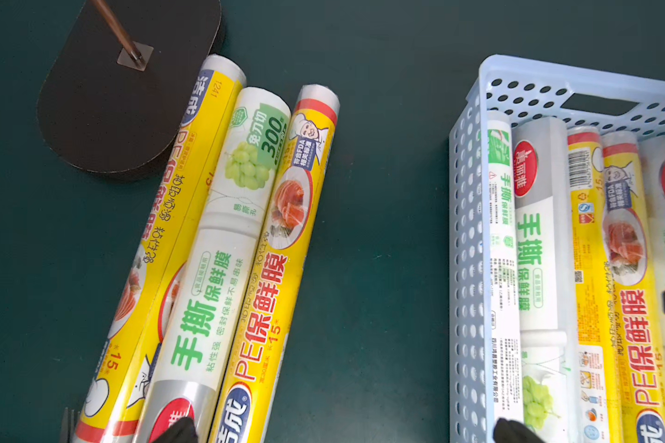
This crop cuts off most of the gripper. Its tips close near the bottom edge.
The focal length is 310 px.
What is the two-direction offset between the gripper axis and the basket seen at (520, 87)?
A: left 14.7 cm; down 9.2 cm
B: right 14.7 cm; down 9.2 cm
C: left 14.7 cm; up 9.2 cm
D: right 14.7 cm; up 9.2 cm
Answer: D: right 14.7 cm; up 9.2 cm
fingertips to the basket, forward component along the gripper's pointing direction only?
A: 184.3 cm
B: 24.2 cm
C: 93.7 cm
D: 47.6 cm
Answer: B: 24.2 cm
